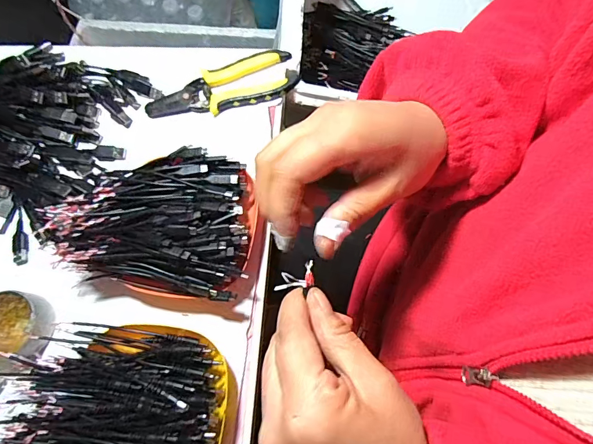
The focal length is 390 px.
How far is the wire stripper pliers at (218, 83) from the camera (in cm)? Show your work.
Edge pixels: (146, 113), (296, 70)
Actual size parallel to the image plane ≈ 17.5 cm
Apparent size = sqrt((296 - 146)^2 + (113 - 70)^2) = 156 px
Distance from the camera = focal length * actual size / apparent size = 390 * 17.5 / 156 = 43.8 cm
